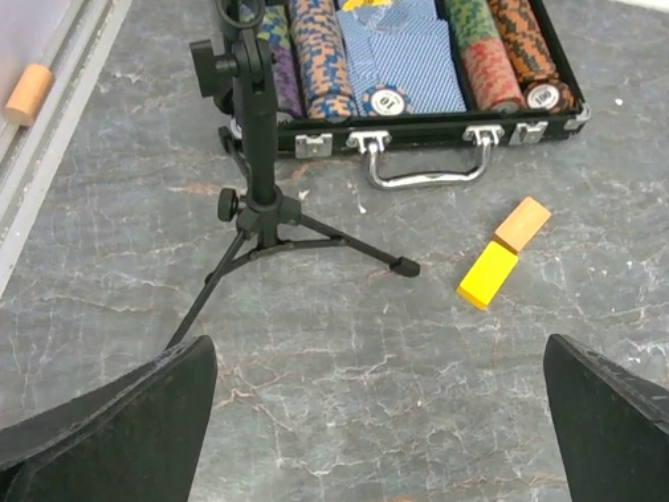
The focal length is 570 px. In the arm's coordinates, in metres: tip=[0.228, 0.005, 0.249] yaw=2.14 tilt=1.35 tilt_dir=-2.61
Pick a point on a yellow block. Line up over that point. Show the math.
Yellow block: at (492, 268)
Spot straight below the gripper: (328, 474)
Error right in the picture ≈ 0.118 m
Error up in the picture ≈ 0.149 m
Picture right, in the arm's axes = (cos(yaw), sin(yaw)) = (cos(2.14), sin(2.14)) = (-0.539, 0.842)
Picture up, in the arm's axes = (-sin(yaw), cos(yaw)) = (-0.842, -0.539)
Move = error right × picture right + error up × picture up = 0.118 × (-0.539, 0.842) + 0.149 × (-0.842, -0.539) = (-0.189, 0.019) m
Target = tip + move = (0.228, 0.005) + (-0.189, 0.019) = (0.039, 0.024) m
Distance to move = √((-0.189)² + 0.019²) = 0.190 m
Lined up already (within 0.02 m)? 0.190 ≥ 0.02, so no
